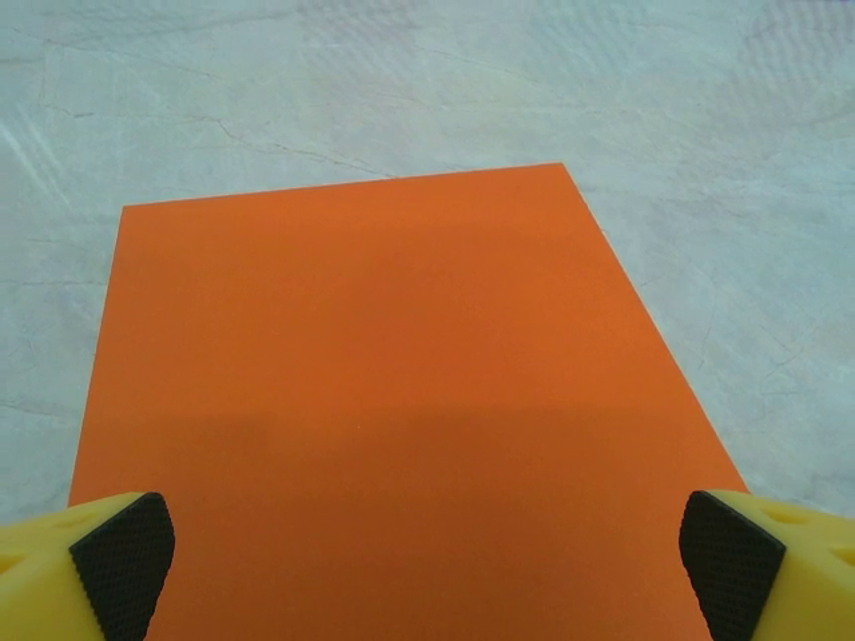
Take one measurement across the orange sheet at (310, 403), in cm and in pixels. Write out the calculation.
Physical size: about 19.2 cm
Opposite edges: (88, 403), (698, 403)
Apparent size = 698 - 88 = 610 px
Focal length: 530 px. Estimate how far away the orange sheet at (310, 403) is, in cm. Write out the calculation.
Depth = focal length * physical size / apparent size = 530 * 19.2 / 610 = 16.7 cm
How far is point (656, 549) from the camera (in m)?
0.141
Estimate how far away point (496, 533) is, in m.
0.142
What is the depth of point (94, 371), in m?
0.166
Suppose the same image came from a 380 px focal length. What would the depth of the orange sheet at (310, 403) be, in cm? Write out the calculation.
Depth = focal length * physical size / apparent size = 380 * 19.2 / 610 = 12.0 cm
